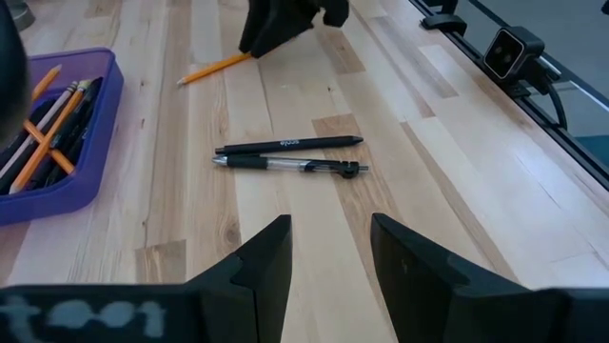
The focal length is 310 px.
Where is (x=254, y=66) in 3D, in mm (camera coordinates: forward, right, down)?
(404, -68, -142)

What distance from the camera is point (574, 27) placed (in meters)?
2.06

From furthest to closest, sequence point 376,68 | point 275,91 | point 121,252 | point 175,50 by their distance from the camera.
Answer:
point 175,50
point 376,68
point 275,91
point 121,252

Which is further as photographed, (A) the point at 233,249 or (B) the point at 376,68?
(B) the point at 376,68

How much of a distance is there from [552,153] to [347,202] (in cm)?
21.5

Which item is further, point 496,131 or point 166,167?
point 496,131

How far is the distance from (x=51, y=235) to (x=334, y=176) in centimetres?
24.3

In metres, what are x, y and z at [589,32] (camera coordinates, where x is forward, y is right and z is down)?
(2.008, 1.857, -0.931)

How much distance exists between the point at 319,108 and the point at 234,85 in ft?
0.37

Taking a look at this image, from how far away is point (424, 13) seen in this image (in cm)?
49.0

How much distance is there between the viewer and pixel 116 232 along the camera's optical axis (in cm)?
25.2

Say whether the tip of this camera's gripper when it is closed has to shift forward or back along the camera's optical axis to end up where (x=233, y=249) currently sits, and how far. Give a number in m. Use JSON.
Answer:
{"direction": "forward", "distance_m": 0.133}

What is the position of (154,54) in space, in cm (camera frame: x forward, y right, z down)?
(42.6, -21.2, -16.7)

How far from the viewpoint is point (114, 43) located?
17.57 inches

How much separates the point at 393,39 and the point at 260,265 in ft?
1.48

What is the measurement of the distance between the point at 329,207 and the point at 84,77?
34.0 cm

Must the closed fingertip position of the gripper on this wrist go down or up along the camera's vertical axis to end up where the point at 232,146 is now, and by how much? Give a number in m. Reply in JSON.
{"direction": "up", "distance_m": 0.047}

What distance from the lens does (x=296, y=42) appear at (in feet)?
1.44

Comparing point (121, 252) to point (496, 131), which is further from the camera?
point (496, 131)

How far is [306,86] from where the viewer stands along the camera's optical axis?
0.37 meters

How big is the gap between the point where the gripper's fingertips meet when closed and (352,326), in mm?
129

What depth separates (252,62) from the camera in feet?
1.34

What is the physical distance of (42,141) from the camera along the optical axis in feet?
0.93

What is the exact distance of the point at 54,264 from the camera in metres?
0.23

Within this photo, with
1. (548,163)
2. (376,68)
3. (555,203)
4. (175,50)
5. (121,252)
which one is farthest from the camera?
(175,50)

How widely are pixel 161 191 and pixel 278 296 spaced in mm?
236

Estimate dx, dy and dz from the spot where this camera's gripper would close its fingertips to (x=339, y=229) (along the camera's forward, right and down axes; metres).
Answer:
(0.143, 0.017, 0.025)
